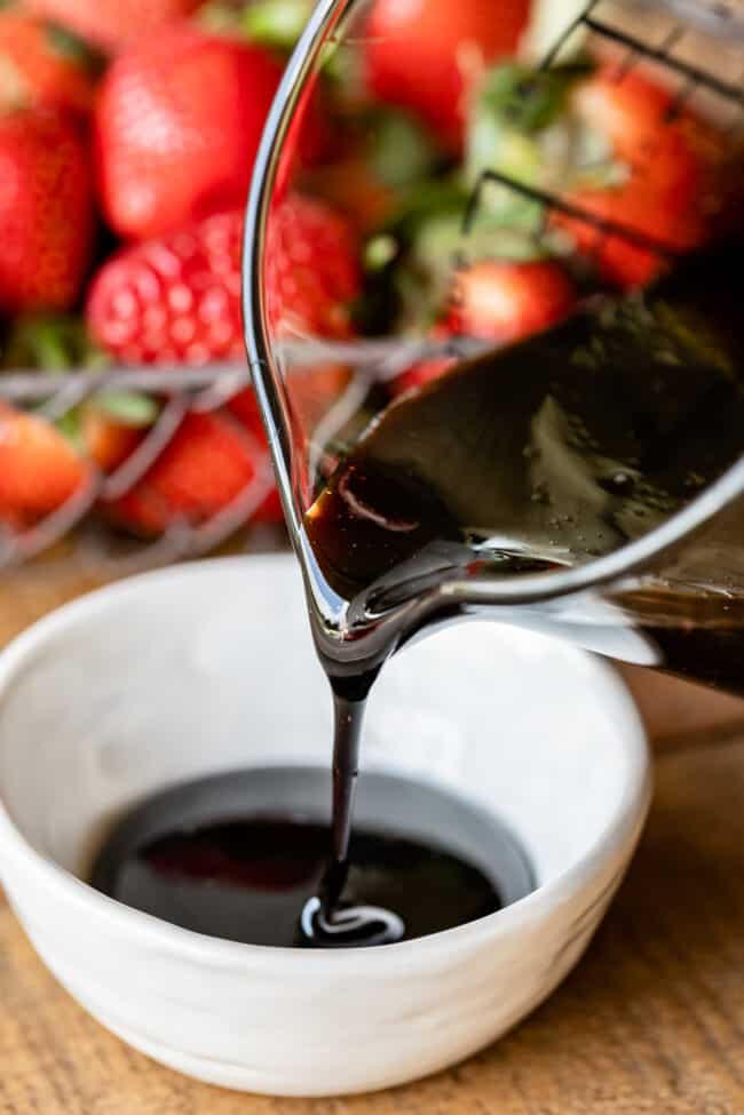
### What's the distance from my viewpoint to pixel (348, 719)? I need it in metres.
0.295 m

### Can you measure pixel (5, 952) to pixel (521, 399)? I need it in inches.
4.1 in

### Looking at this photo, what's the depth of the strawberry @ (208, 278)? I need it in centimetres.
38.7 cm

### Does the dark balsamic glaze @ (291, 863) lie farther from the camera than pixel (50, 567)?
No

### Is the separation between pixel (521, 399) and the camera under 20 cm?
No

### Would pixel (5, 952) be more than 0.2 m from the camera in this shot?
Yes

